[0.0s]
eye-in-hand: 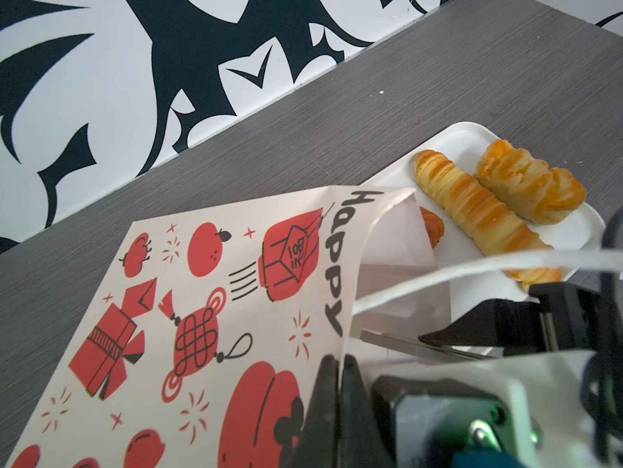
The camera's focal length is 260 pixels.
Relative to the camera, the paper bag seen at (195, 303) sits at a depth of 182 millimeters.
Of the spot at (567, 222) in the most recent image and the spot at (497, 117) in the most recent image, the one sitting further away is the spot at (497, 117) in the most recent image.
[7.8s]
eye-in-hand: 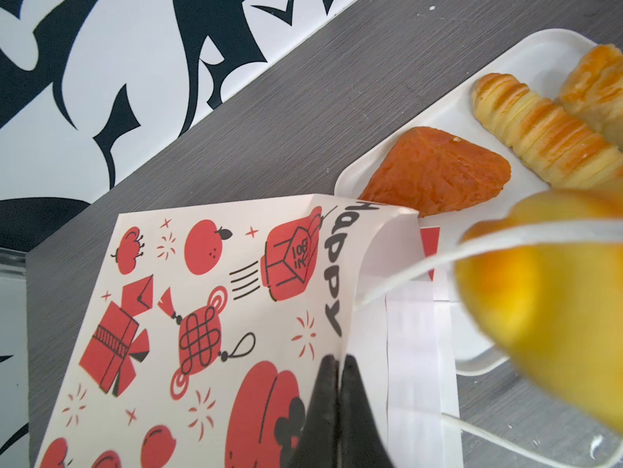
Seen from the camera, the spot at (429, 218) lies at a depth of 255 millimeters.
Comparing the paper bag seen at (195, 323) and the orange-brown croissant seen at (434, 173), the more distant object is the orange-brown croissant.
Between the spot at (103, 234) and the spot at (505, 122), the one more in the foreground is the spot at (505, 122).
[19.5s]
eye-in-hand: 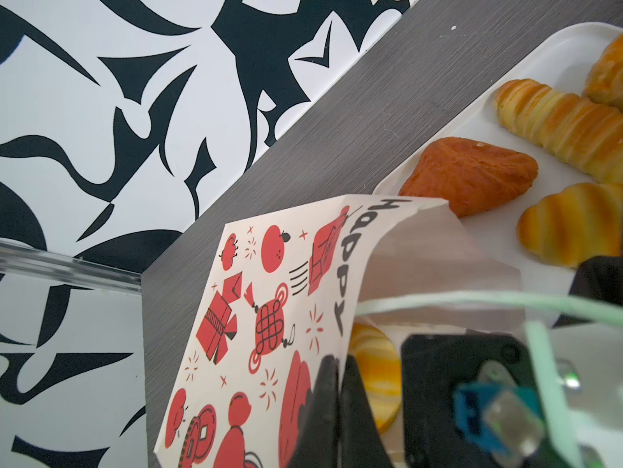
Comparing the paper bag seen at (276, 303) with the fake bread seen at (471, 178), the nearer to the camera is the paper bag.
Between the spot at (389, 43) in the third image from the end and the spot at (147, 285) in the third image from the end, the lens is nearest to the spot at (147, 285) in the third image from the end.
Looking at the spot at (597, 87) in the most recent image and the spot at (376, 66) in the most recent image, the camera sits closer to the spot at (597, 87) in the most recent image.
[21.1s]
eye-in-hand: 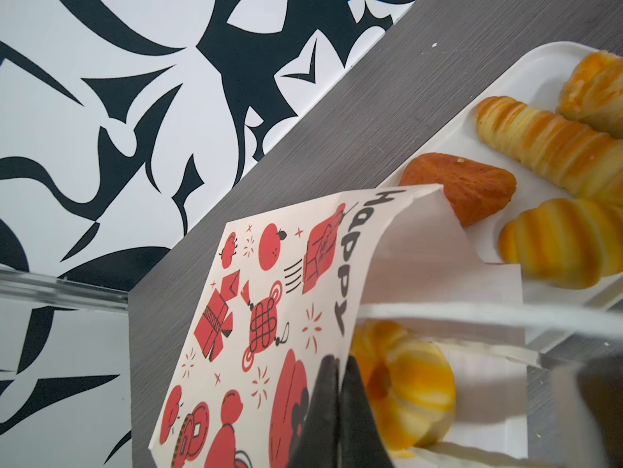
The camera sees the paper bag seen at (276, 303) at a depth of 168 millimeters.
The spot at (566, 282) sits 194 millimeters from the camera.
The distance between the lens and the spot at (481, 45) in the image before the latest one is 323 millimeters.
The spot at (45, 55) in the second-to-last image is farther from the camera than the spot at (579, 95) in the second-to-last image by 108 millimeters.
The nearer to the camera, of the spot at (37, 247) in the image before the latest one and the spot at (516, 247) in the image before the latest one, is the spot at (516, 247) in the image before the latest one.
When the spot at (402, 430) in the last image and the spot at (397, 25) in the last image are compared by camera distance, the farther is the spot at (397, 25) in the last image.
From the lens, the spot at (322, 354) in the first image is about 98 millimeters away.
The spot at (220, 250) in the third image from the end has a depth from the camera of 185 millimeters.
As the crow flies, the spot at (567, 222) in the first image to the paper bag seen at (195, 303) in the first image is 399 millimeters.
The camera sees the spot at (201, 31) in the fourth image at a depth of 381 millimeters.
